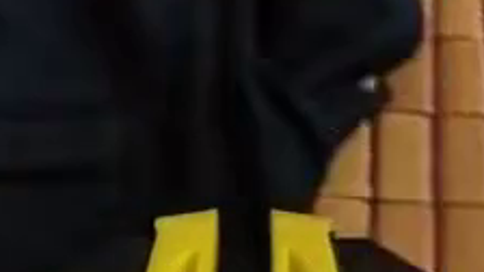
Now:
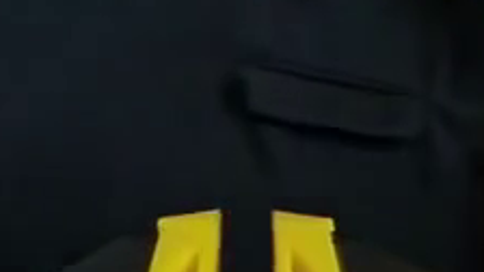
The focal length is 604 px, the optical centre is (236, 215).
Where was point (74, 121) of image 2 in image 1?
out of view
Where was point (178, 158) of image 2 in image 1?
out of view
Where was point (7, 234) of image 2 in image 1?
out of view
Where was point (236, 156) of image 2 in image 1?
out of view
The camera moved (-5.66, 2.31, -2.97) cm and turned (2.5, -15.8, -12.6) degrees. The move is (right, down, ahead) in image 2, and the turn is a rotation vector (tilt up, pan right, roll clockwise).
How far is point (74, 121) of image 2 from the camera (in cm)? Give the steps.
In image 1: out of view, so can't triangulate
Estimated depth: about 33.2 cm
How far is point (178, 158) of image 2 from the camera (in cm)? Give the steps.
In image 1: out of view, so can't triangulate
Estimated depth: about 30.1 cm
